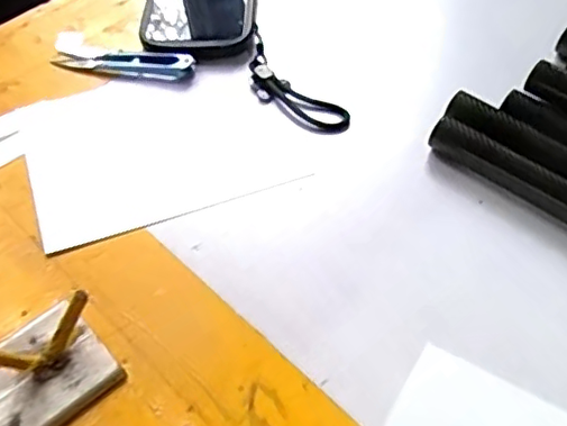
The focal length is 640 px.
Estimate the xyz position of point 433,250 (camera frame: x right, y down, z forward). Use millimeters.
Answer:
(85, 21, 364)

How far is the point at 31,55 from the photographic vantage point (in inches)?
18.25

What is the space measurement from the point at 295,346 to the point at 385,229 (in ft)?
0.297

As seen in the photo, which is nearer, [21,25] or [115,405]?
[115,405]

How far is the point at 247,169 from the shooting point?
1.316 feet

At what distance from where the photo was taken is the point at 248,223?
37.9 centimetres

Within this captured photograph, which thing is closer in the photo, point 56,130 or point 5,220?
point 5,220

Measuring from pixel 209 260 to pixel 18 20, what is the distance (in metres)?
0.260

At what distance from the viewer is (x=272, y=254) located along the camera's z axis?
367 millimetres

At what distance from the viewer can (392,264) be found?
1.181 ft

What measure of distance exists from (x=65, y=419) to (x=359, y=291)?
162mm

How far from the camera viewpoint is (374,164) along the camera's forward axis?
0.404 m

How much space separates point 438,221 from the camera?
376 millimetres

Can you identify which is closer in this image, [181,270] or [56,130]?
[181,270]

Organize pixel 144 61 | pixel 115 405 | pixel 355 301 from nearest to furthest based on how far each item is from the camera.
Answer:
1. pixel 115 405
2. pixel 355 301
3. pixel 144 61

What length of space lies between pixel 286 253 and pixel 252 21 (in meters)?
0.193

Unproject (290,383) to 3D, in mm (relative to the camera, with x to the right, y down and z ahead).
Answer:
(3, 85, 318)

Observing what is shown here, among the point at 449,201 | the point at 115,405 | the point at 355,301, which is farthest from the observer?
the point at 449,201

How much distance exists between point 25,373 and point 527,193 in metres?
0.301

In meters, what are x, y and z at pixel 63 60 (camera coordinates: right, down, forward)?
(-0.157, -0.109, 0.461)

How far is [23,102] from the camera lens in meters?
0.435

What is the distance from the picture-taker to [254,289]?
35.3 centimetres

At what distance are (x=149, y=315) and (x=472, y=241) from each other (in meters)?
0.185
